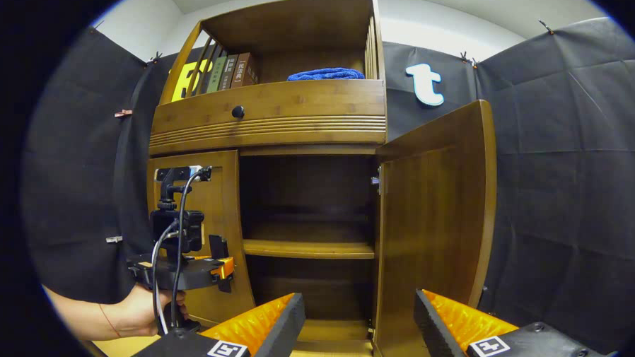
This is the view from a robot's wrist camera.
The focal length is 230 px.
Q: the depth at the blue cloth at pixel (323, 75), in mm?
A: ~484 millimetres
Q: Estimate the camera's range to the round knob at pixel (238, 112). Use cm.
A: ~39.5 centimetres
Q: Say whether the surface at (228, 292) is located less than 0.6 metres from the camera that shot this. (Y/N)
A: Y
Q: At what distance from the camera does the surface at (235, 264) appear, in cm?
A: ~40.5 centimetres
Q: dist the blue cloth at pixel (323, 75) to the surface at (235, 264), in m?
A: ~0.503 metres
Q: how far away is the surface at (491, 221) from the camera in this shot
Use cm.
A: ~10.9 centimetres
